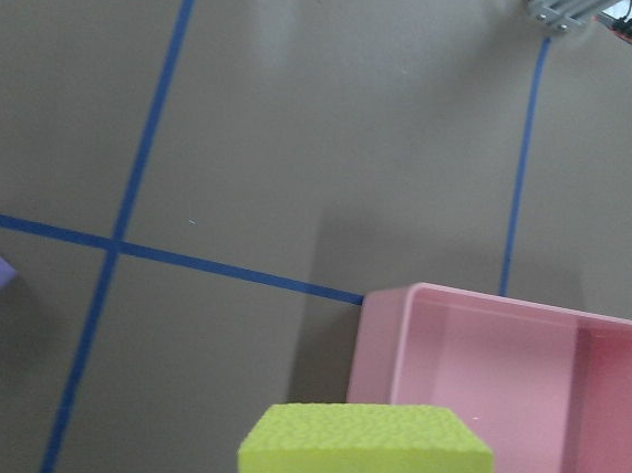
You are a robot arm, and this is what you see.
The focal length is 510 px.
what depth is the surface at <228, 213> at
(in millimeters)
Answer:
About 469 mm.
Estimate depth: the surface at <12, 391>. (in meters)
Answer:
About 0.403 m.
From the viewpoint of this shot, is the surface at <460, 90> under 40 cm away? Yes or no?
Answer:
No.
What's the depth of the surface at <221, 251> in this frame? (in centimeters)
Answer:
About 46.5 cm.
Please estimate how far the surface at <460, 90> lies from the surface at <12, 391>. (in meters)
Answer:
About 0.517 m.
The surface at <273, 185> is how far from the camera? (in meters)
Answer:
About 0.486 m.
